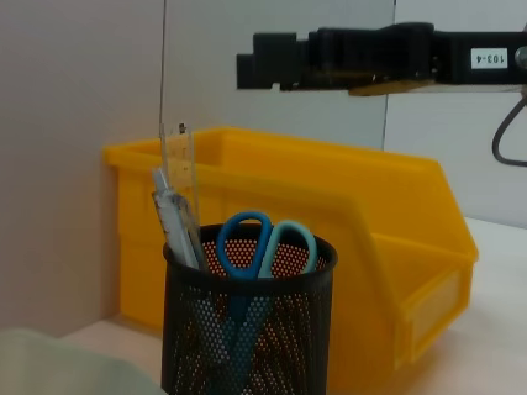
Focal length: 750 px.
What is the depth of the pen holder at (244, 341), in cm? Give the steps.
Real size ≈ 7.6 cm
Edges: (165, 316), (330, 318)
Apparent size = sqrt((330 - 165)^2 + (318 - 316)^2) = 165 px
Depth = focal length * real size / apparent size = 750 * 7.6 / 165 = 34.5 cm
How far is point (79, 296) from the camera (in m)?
0.498
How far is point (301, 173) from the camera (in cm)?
56.9
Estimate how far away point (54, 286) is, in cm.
47.7
